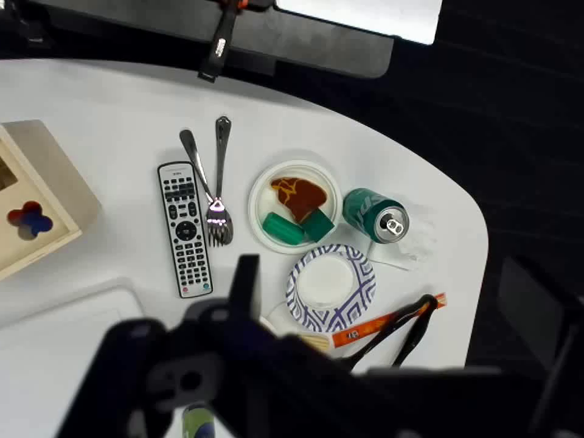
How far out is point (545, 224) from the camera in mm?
1838

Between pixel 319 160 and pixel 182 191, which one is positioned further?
pixel 319 160

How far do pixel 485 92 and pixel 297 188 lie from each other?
1.231 meters

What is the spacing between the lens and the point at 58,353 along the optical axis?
544 millimetres

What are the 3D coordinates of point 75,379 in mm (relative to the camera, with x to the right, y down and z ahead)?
(-269, 199, 556)

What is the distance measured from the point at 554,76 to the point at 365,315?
4.668 ft

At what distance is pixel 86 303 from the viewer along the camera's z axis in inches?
21.27

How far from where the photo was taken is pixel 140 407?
86mm

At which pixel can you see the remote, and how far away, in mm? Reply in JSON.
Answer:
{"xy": [186, 230], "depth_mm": 649}

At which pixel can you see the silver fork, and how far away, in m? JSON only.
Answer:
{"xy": [222, 146], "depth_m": 0.655}

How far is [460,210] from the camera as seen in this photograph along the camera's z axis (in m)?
0.787

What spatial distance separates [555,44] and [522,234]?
729 millimetres

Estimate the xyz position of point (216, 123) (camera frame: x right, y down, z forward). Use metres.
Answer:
(-0.110, -0.138, 0.648)

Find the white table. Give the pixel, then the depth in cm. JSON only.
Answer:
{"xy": [103, 109], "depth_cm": 60.9}

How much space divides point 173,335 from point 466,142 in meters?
1.706

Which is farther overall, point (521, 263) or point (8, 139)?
point (8, 139)

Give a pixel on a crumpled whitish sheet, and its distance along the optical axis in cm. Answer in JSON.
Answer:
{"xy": [416, 240], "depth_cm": 77.7}

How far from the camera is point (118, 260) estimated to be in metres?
0.657

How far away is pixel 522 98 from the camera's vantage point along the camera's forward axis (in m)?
1.662

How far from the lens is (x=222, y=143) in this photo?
25.75 inches

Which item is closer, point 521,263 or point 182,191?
point 521,263
